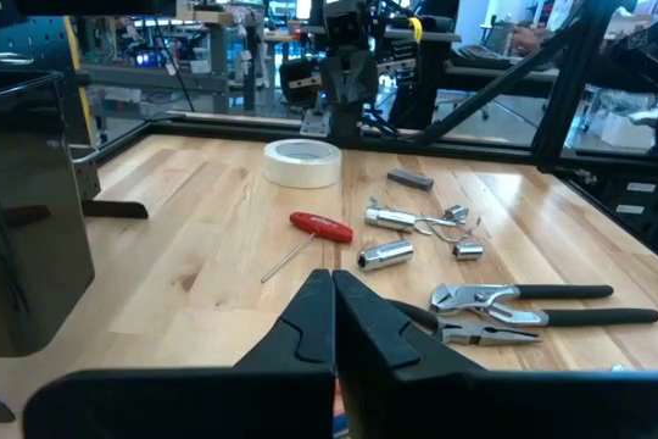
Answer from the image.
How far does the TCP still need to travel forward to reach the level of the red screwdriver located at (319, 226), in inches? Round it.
12
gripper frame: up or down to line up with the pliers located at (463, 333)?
down
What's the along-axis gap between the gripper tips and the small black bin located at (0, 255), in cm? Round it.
7
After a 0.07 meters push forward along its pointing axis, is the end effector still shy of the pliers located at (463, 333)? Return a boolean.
True
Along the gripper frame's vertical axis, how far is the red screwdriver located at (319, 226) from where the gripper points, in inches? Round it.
down by 4
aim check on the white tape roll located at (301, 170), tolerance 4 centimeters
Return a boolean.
False
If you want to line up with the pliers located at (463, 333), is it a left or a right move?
right
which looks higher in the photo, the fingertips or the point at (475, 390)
The fingertips
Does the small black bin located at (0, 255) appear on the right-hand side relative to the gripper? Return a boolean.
False
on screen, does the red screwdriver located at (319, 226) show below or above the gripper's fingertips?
Above
